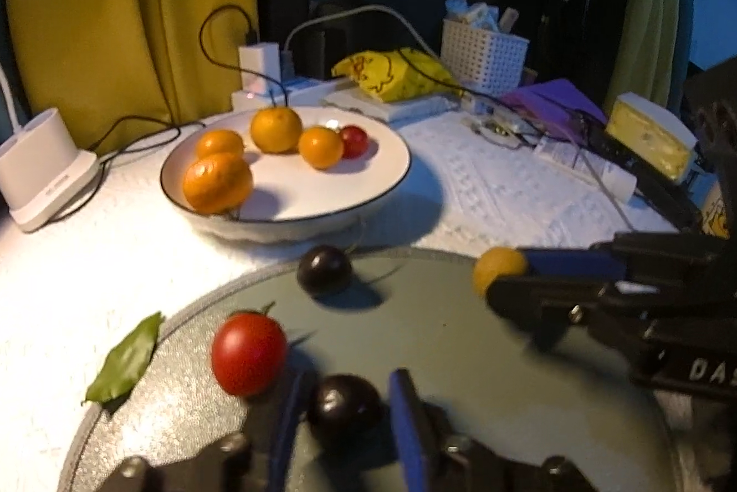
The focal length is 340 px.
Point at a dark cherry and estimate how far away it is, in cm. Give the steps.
Position in the image: (325, 269)
Endpoints: (296, 277), (351, 263)
Size in the image = sqrt((351 - 296)**2 + (277 - 263)**2) = 57 px
True size ~ 2.6 cm
Distance from the camera = focal length * true size / size in the image = 340 * 2.6 / 57 = 15.5 cm
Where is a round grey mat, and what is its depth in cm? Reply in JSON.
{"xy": [456, 336], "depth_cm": 15.7}
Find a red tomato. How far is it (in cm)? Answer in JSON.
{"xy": [248, 353], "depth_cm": 11.9}
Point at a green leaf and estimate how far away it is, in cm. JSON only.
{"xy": [126, 361], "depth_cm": 13.7}
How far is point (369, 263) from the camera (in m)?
0.186
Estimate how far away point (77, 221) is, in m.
0.211
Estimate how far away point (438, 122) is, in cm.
33.6
